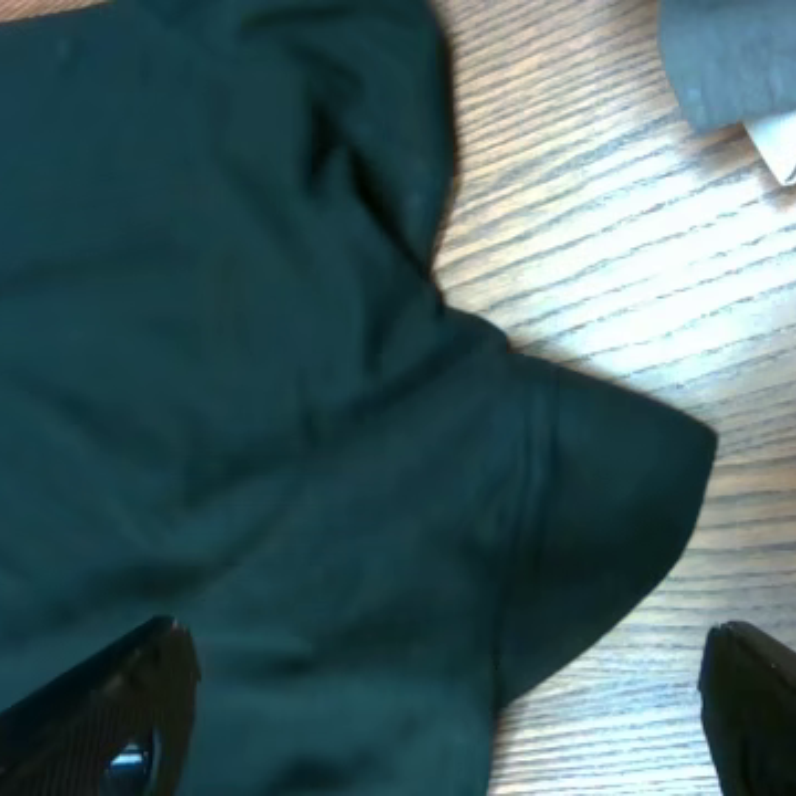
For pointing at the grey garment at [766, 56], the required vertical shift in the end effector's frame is up.
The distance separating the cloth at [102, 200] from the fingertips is 307 millimetres.
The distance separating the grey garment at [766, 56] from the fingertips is 161 millimetres.
